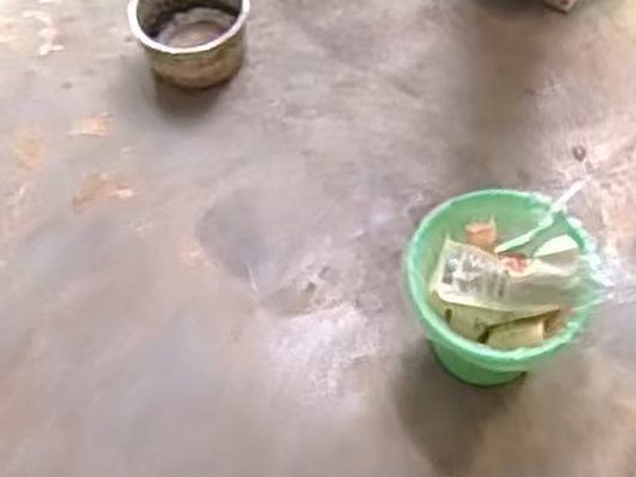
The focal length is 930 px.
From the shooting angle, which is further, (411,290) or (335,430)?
(335,430)

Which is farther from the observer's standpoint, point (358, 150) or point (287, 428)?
point (358, 150)

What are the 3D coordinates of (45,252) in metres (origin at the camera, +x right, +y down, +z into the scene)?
(-0.467, 0.024, 1.573)

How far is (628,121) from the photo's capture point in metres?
1.625

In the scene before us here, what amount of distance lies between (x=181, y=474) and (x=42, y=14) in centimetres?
95.3

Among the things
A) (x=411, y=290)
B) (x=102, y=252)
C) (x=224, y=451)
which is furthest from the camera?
(x=102, y=252)

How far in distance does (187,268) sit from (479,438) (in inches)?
21.13

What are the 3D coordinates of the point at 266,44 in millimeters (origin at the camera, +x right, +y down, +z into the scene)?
(-97, -367, 1748)

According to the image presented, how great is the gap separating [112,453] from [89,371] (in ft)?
0.448

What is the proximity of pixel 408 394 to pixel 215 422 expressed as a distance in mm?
298

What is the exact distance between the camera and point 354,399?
56.43 inches

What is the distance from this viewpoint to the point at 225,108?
5.544 feet

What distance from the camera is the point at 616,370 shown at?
1431 mm

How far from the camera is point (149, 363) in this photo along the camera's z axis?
1460mm

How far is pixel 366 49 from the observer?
1.732 meters

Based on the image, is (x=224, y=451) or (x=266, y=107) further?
(x=266, y=107)

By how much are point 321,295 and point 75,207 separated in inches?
18.33

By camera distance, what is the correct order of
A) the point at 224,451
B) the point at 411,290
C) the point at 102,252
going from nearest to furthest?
the point at 411,290
the point at 224,451
the point at 102,252

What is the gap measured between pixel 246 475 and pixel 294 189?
0.475 metres

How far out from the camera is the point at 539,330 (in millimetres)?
1275

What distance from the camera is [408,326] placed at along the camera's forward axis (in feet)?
4.844

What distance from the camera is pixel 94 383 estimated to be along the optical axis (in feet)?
4.733

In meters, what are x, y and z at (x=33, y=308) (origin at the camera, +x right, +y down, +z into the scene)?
(-0.471, 0.116, 1.521)
